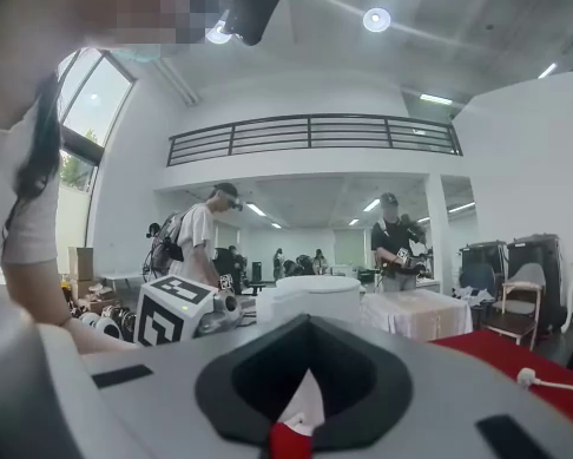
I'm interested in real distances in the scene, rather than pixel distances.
How far is the spot at (361,208) from the spot at (247,110)? That's roughly 3.4 m.
So how far away from us is the spot at (247,110) in this picture? Somewhere near 3.1 m.
Of the two, the spot at (423,130) and the spot at (209,330), which one is farther back? The spot at (423,130) is the more distant one.
